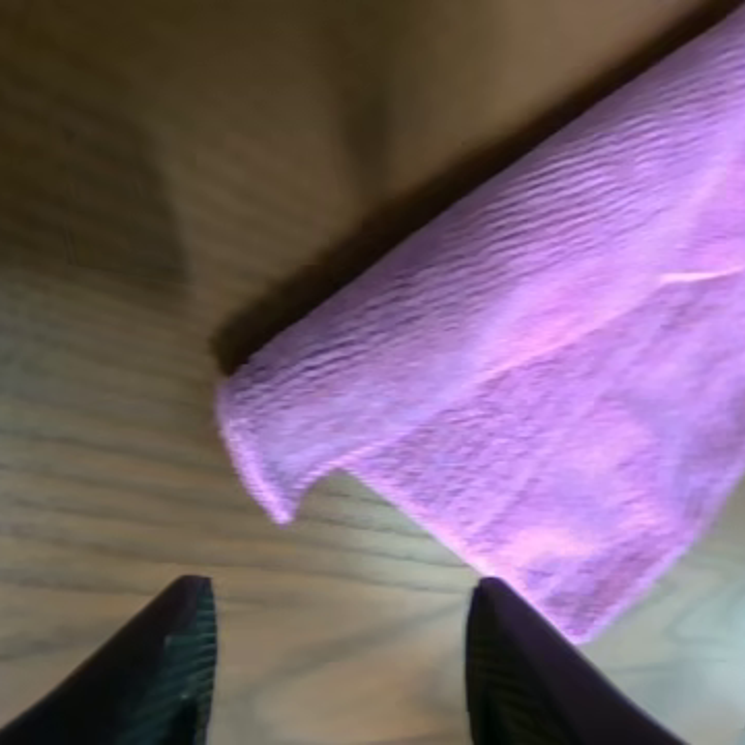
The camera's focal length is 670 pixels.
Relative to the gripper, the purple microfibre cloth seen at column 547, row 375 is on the right.
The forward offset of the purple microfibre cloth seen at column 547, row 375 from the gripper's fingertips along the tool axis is 4.1in.
